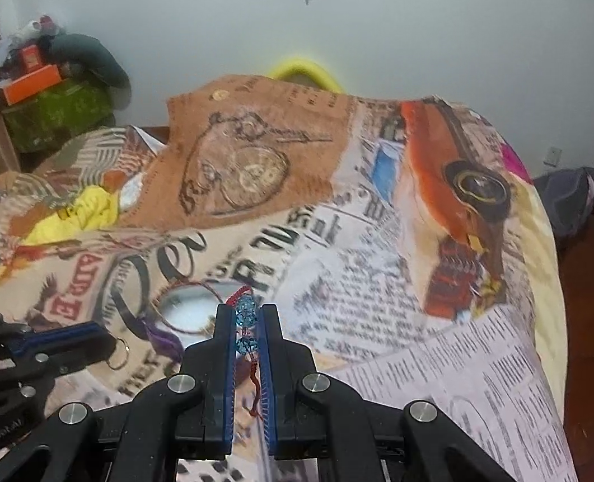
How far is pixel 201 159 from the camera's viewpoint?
0.618 meters

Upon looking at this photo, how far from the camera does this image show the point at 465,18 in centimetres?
101.7

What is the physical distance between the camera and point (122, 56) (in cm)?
139.0

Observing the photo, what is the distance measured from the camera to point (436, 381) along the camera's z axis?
25.7cm

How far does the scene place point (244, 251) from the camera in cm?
37.1

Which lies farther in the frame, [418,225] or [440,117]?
[440,117]

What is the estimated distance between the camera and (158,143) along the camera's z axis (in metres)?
0.962

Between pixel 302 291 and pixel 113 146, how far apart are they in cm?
93.6

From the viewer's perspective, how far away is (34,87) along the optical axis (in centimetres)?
107.8

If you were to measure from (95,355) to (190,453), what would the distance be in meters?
0.130

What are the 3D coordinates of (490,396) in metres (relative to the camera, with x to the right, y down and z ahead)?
(0.167, 0.128, 0.236)

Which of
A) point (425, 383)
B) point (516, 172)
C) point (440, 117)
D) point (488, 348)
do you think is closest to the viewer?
point (425, 383)

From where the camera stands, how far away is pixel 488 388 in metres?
0.243

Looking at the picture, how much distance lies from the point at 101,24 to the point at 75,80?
33.7 centimetres

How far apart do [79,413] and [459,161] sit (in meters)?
0.700

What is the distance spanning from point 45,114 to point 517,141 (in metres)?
2.130

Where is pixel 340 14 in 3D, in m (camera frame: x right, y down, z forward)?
(0.204, -0.871, 1.137)

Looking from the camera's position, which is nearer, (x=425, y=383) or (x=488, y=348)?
(x=425, y=383)

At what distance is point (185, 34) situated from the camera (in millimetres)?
1290

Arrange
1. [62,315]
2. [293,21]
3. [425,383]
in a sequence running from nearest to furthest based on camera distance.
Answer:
[425,383], [62,315], [293,21]

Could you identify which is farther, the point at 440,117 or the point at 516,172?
the point at 440,117

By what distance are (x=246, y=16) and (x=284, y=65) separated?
0.877 feet

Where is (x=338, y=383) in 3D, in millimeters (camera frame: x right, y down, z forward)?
(12, 36, 82)
